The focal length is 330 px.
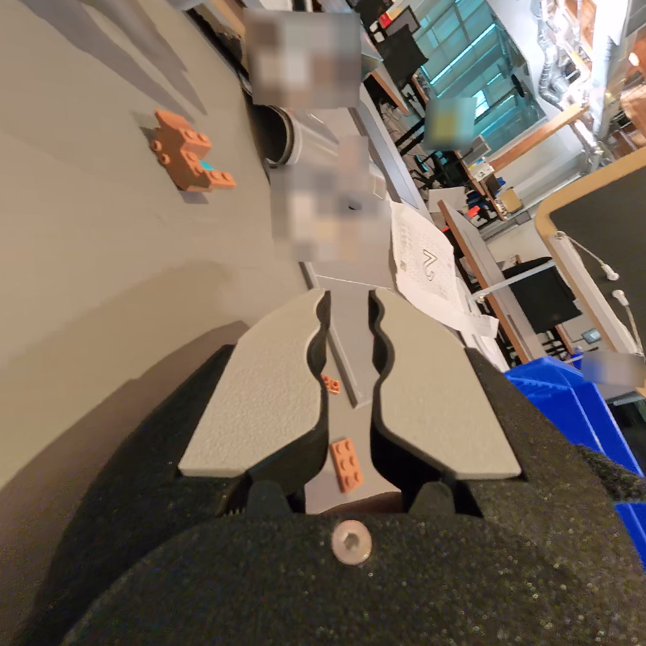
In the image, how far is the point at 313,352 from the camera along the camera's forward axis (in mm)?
97

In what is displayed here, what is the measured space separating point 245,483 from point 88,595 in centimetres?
2.5

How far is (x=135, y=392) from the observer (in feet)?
0.407

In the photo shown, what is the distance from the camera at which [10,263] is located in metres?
0.115

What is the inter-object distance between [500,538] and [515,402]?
3.5 cm

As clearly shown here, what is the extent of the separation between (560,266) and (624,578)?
0.518 m

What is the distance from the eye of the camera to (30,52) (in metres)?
0.155

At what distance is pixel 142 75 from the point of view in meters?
0.202

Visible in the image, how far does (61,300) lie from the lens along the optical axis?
0.121 metres

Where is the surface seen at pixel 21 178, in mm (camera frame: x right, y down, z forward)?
(-109, -53, 129)

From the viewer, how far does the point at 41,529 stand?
9.4cm

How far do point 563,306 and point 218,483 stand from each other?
9.207 ft

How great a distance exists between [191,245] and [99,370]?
0.077 meters

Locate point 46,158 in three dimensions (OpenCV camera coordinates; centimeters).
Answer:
(-10.8, -6.5, 13.9)

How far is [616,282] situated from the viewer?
41.4cm

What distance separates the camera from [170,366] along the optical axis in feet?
0.448

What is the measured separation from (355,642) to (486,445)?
42 millimetres

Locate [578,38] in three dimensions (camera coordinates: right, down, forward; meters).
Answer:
(3.881, -4.321, 4.551)
